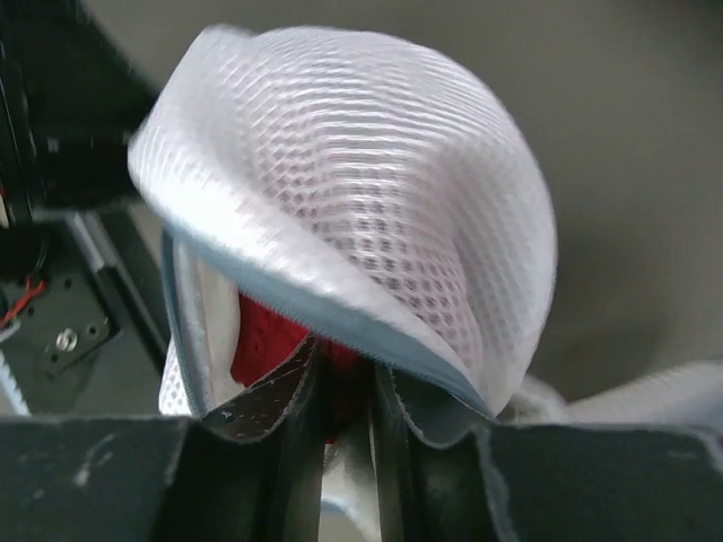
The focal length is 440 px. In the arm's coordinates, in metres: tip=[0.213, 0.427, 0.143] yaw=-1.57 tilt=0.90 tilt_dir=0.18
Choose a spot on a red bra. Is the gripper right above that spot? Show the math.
Red bra: at (266, 340)
Going straight down, the gripper lands at: (398, 309)
Gap right in the picture ≈ -0.027 m
Gap up in the picture ≈ -0.002 m
Picture right, in the arm's axes = (cos(yaw), sin(yaw)) = (cos(-1.57), sin(-1.57)) = (0.001, -1.000)
Picture up, in the arm's axes = (-sin(yaw), cos(yaw)) = (1.000, 0.001)
Move = gap right · picture right + gap up · picture up = -0.027 · (0.001, -1.000) + (-0.002) · (1.000, 0.001) = (-0.002, 0.027) m
Goal = tip + move = (0.213, 0.427) + (-0.002, 0.027) = (0.211, 0.454) m
Distance to move = √((-0.002)² + 0.027²) = 0.027 m
Lined up (within 0.02 m)? 0.027 ≥ 0.02, so no
